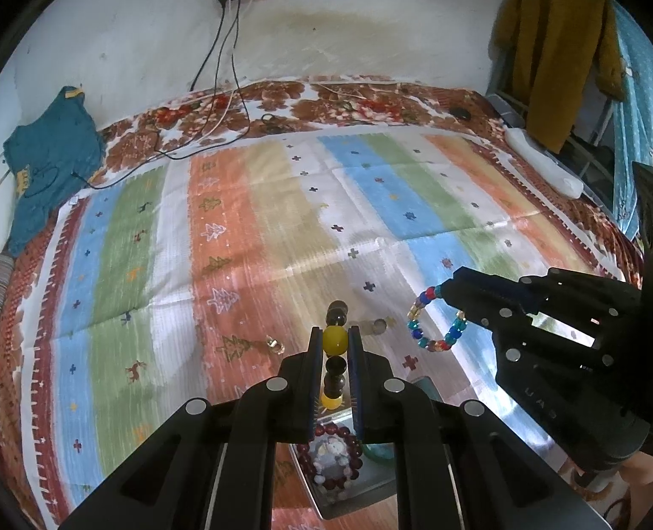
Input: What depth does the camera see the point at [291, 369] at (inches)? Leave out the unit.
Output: 3.5
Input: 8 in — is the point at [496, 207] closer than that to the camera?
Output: no
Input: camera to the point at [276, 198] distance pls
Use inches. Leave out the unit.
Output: 17.6
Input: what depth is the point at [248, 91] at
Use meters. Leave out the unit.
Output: 0.707
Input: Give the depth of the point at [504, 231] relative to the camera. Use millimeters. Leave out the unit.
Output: 458
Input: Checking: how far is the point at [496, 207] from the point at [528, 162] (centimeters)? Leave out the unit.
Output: 50.8
